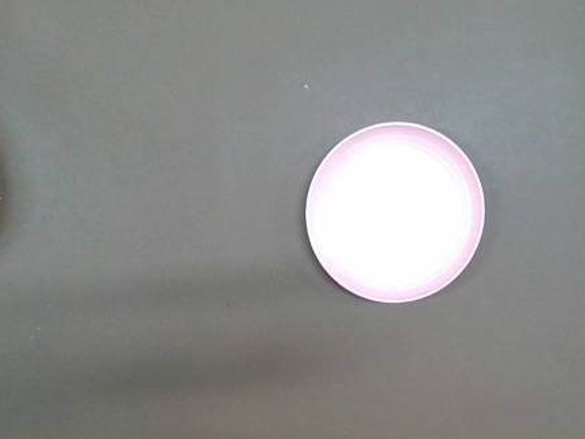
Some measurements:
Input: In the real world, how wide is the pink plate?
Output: The pink plate has a width of 19.7 centimeters.
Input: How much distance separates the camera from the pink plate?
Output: Relative to the camera, the pink plate sits at a depth of 58.7 centimeters.
